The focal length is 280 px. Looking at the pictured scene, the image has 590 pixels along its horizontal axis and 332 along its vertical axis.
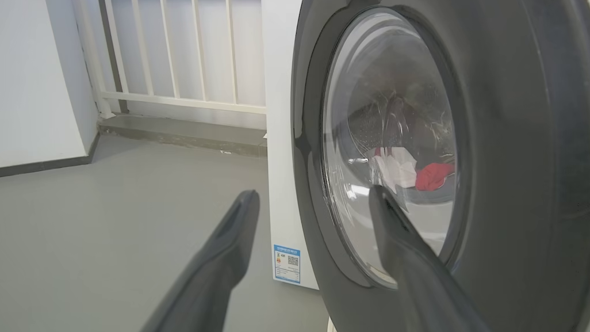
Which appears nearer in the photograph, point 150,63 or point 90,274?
point 90,274

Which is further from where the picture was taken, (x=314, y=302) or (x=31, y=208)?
(x=31, y=208)

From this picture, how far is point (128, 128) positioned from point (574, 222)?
5.541 ft

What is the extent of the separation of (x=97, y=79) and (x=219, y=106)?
62.6 centimetres

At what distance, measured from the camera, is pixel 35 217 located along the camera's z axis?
0.958m

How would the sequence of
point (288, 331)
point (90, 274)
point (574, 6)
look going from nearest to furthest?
point (574, 6) < point (288, 331) < point (90, 274)

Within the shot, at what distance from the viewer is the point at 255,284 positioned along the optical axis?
2.331 ft

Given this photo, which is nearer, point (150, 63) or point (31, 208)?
point (31, 208)

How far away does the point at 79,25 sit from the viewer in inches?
49.81

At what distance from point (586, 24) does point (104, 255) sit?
3.234 ft

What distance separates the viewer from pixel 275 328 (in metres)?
0.608

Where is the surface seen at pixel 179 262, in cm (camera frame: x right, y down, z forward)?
(-29.9, 24.9, 77.5)

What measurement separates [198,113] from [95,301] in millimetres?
982

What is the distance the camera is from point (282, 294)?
0.681 m

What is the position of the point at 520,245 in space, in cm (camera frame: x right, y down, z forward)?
(8.4, 3.0, 9.8)

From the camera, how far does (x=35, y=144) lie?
1.192 m

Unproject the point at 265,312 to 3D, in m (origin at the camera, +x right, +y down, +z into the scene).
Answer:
(-0.063, 0.320, 0.643)

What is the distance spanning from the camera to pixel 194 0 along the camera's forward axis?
3.764 ft

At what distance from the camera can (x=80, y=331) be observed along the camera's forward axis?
60.1 centimetres

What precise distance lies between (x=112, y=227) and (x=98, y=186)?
0.318m

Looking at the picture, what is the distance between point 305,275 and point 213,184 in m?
0.627

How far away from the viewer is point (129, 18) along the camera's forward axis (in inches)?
50.75

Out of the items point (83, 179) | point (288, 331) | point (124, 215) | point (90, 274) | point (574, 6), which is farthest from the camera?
point (83, 179)
